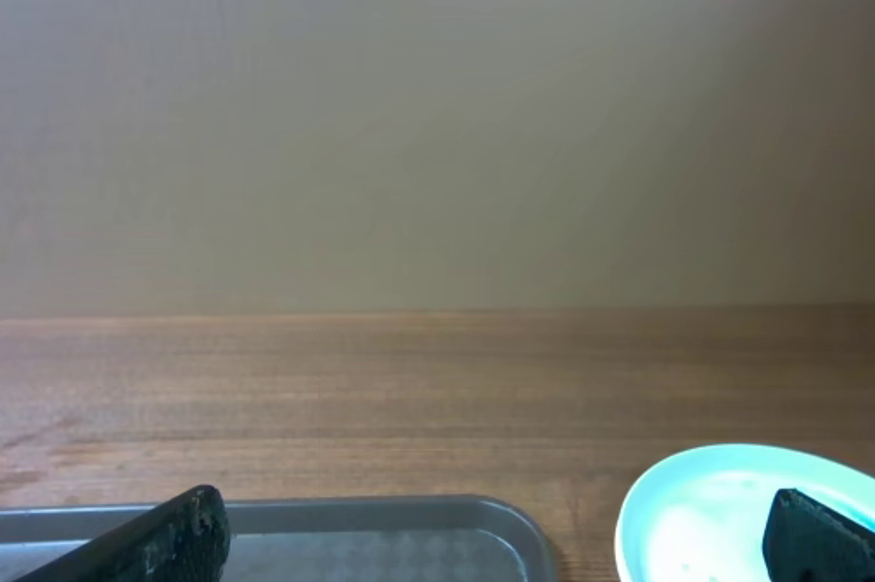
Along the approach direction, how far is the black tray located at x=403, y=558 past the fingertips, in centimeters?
15.8 cm
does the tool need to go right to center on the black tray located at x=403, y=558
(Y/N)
N
